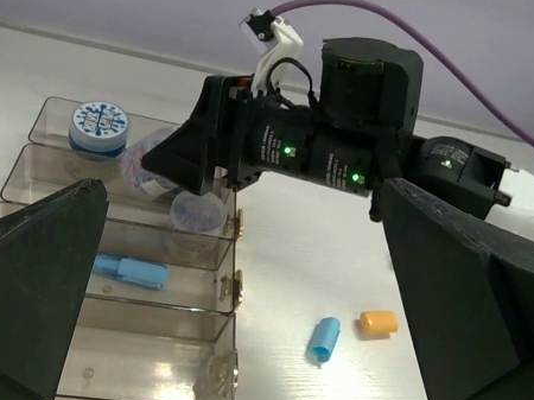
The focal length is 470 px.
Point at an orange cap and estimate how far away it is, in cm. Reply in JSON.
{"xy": [373, 322], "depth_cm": 49.9}
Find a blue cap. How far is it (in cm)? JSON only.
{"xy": [325, 334], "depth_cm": 47.4}
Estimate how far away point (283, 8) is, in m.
0.41
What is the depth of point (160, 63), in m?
0.74
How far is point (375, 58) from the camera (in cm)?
31.7
